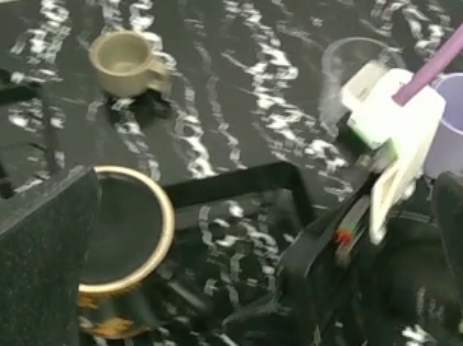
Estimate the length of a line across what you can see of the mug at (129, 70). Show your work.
Real span ~ 7.7 cm
Endpoints: (124, 30), (133, 96)
Span in the image = sqrt((133 - 124)**2 + (96 - 30)**2) = 67 px
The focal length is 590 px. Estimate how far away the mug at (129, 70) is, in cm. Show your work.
Depth = focal length * real span / span in the image = 590 * 7.7 / 67 = 67.8 cm
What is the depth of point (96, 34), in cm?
73.4
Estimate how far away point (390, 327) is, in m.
0.31
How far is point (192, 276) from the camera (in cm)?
56.1
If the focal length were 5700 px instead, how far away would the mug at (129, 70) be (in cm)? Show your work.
Depth = focal length * real span / span in the image = 5700 * 7.7 / 67 = 655.1 cm
